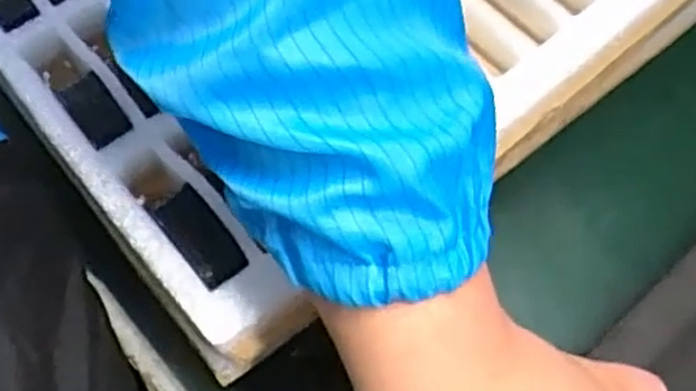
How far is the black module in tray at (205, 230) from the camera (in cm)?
30.1
